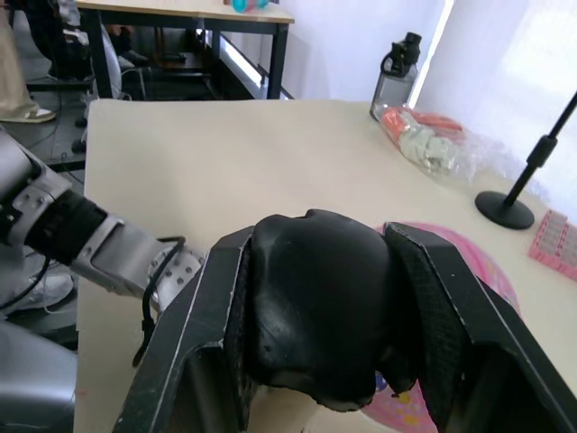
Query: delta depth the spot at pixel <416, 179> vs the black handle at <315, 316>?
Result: 61.6 cm
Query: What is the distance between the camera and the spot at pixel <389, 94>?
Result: 84.3 cm
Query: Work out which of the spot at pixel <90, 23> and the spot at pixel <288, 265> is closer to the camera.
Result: the spot at pixel <288, 265>
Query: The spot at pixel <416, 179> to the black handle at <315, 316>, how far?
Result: 66.9 cm
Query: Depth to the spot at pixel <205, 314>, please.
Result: 6.0 cm
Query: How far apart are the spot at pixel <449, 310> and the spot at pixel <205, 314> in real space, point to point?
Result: 4.3 cm
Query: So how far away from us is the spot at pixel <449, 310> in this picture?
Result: 6.1 cm
